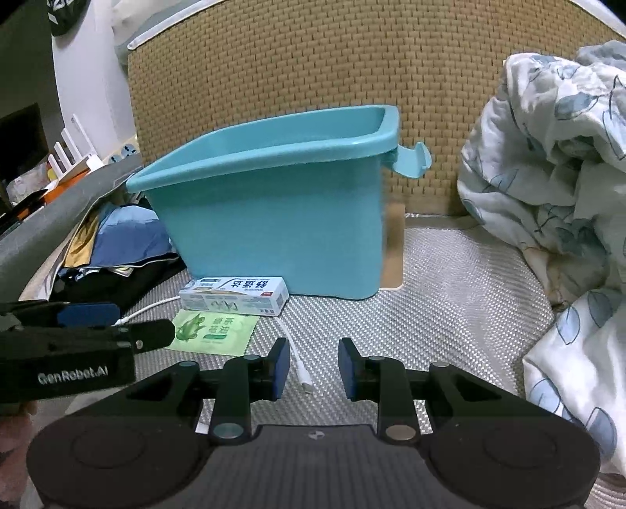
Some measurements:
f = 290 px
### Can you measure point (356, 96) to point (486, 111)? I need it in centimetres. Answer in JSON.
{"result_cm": 19.7}

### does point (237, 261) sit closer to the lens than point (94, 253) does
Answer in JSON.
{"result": true}

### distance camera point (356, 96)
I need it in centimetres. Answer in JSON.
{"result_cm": 36.5}

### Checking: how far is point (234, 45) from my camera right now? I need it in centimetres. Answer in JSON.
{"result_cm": 35.3}

